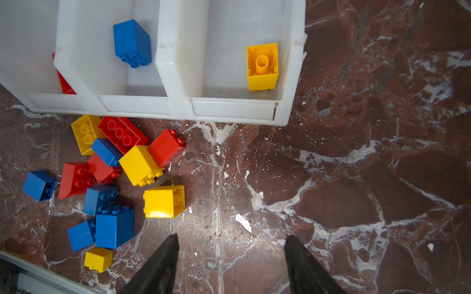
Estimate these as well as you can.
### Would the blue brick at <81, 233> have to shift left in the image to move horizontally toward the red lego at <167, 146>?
no

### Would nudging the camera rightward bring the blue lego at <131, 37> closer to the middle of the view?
no

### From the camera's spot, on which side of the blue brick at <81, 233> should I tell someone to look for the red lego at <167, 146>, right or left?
right

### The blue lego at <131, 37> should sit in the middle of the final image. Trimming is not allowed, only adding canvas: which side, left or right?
left

